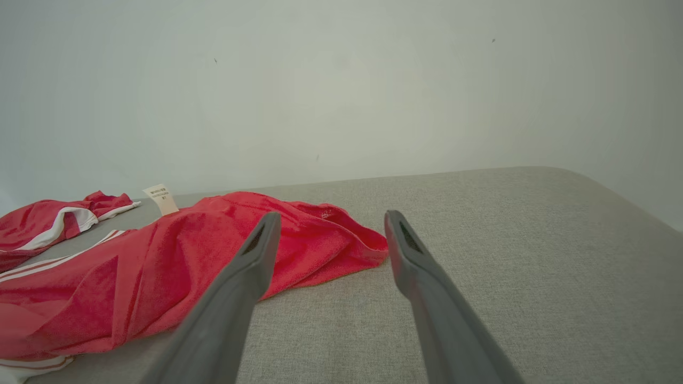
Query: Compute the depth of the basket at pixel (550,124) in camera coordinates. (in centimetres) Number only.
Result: not in this picture
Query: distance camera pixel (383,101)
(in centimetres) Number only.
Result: 56.9
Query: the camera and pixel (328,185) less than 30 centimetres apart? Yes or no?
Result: no
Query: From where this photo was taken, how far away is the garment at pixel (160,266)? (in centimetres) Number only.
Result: 23.1
